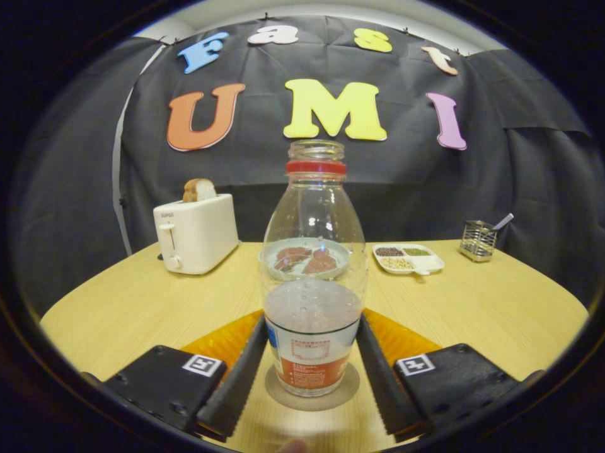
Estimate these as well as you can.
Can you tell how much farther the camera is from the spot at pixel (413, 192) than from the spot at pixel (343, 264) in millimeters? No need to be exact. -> about 526 millimetres
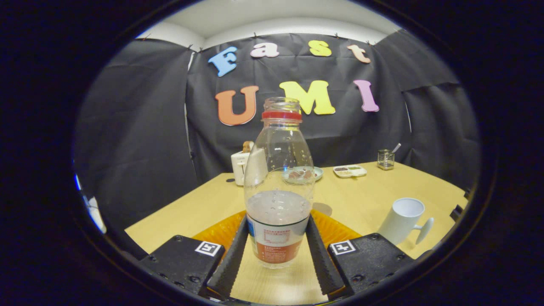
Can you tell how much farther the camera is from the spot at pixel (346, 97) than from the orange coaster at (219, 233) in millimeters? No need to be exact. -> about 678 millimetres
